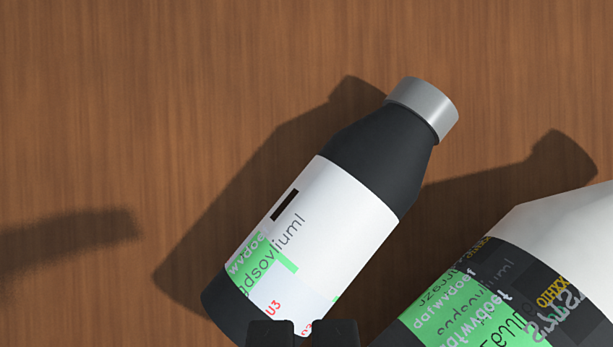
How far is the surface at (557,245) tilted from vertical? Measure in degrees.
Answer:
37
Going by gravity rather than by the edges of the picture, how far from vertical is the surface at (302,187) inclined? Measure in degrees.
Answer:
28
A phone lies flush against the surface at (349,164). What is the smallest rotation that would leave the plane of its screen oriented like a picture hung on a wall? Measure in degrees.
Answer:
56
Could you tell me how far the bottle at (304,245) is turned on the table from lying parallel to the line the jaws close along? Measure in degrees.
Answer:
49
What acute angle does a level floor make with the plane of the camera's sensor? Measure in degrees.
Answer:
8
